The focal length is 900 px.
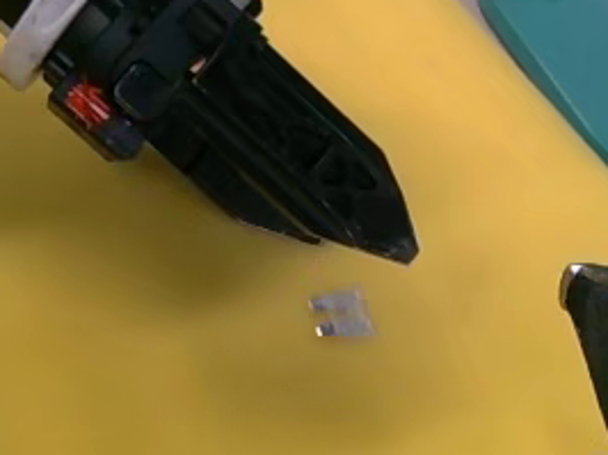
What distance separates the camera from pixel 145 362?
0.811 feet

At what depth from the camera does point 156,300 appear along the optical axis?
26.0 centimetres

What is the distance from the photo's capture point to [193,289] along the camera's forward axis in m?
0.27

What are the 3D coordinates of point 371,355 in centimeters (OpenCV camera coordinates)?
(2.0, 3.9, 27.5)

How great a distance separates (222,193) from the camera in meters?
0.27

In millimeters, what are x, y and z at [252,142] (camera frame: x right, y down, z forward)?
(-14, -22, 239)

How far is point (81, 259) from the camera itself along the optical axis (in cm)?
26.0

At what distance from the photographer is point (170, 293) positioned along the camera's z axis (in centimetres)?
26.4

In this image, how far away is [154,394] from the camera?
0.24 m

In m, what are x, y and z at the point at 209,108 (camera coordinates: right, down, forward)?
(-0.025, -0.031, 0.236)

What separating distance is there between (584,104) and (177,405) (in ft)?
0.87

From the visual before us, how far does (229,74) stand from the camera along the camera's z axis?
0.23 m

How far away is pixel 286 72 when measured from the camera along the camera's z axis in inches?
9.58
